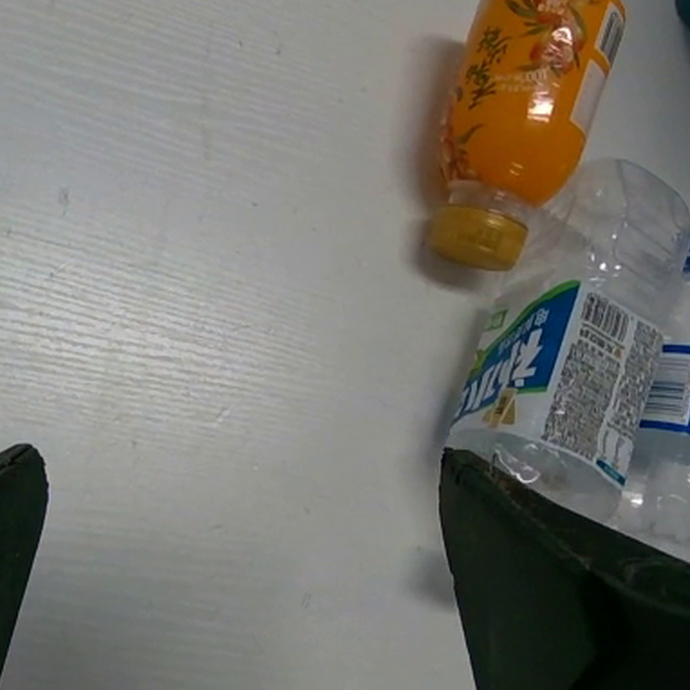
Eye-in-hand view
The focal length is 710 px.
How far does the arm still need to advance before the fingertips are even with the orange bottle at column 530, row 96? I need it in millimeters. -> Close to 191 millimeters.
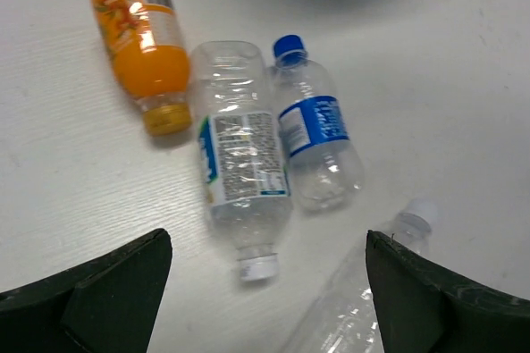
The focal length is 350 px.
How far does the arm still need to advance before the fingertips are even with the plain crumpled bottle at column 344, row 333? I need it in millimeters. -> Close to 25 millimeters.
